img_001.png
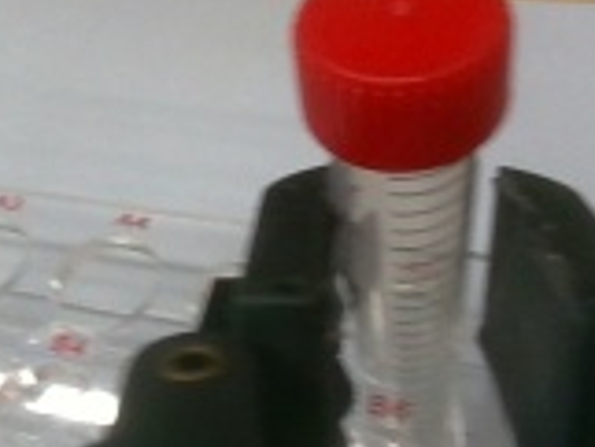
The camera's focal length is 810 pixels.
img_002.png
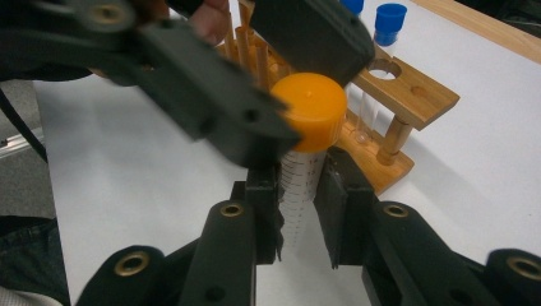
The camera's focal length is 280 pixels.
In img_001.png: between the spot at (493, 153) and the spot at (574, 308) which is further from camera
The more distant is the spot at (493, 153).
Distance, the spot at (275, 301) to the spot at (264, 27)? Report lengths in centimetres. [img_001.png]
Around 21.6 centimetres, point to point.
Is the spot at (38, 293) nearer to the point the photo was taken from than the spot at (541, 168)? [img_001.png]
yes
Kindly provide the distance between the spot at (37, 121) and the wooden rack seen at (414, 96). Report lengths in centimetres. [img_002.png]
Just about 143.0 centimetres.
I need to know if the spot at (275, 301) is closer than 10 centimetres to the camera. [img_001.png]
yes
